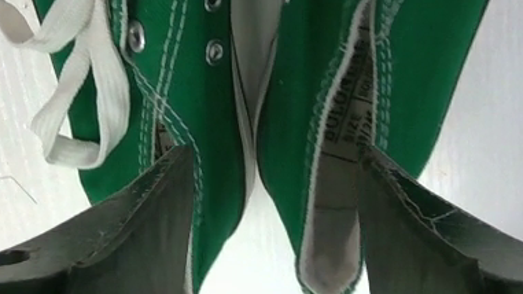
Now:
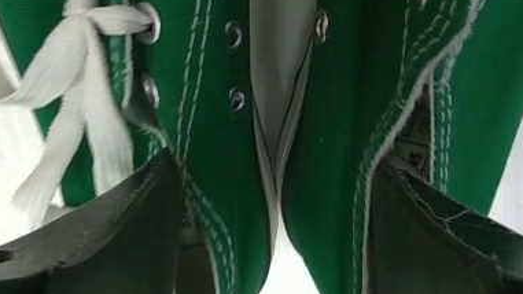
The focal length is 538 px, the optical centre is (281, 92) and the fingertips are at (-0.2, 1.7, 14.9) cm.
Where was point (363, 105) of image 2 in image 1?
[316, 56]
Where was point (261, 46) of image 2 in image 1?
[245, 16]
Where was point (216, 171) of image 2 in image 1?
[193, 103]
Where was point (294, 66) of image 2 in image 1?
[271, 33]
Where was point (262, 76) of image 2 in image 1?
[246, 43]
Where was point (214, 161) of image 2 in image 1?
[192, 95]
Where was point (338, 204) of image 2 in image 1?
[294, 138]
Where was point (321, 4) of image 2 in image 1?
out of view
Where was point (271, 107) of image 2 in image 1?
[252, 70]
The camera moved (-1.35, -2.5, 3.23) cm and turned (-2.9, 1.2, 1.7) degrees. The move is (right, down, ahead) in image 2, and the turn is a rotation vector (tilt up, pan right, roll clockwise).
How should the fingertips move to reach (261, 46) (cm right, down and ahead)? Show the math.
Same point in image 1: (245, 16)
Lens distortion: small
With the camera's turn undone = (245, 16) rotated by (2.9, -1.2, -1.7) degrees = (231, -11)
Shift in y = -11 - 46 = -57 px
Pixels from centre = -11 - 92 = -103 px
Depth = (focal length * move down - pixels from centre * move ahead) / shift = (538 * (-2.5) - (-103) * 3.23) / (-57) = (-1345 - (-332.69)) / (-57) = -1012.31 / (-57) = 17.8 cm
Right of the camera = (x - centre x) * depth / focal length = (261 - 281) * 17.8 / 538 = -0.7 cm
Down from the camera = (y - centre y) * depth / focal length = (46 - 92) * 17.8 / 538 = -1.5 cm
From the fingertips = (right, down, depth) - fingertips = (-0.7, -1.5, 17.8) - (-0.2, 1.7, 14.9) = (-0.5, -3.2, 2.9) cm
Is that point where the fingertips would close? no
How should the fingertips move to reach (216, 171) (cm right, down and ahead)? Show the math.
Same point in image 1: (193, 103)
Lens distortion: small
With the camera's turn undone = (193, 103) rotated by (2.9, -1.2, -1.7) degrees = (181, 79)
Shift in y = 79 - 171 = -92 px
Pixels from centre = 79 - 92 = -13 px
Depth = (focal length * move down - pixels from centre * move ahead) / shift = (538 * (-2.5) - (-13) * 3.23) / (-92) = (-1345 - (-41.99)) / (-92) = -1303.01 / (-92) = 14.2 cm
Right of the camera = (x - centre x) * depth / focal length = (216 - 281) * 14.2 / 538 = -1.7 cm
Down from the camera = (y - centre y) * depth / focal length = (171 - 92) * 14.2 / 538 = 2.1 cm
From the fingertips = (right, down, depth) - fingertips = (-1.7, 2.1, 14.2) - (-0.2, 1.7, 14.9) = (-1.5, 0.4, -0.7) cm
Is that point where the fingertips would close? yes
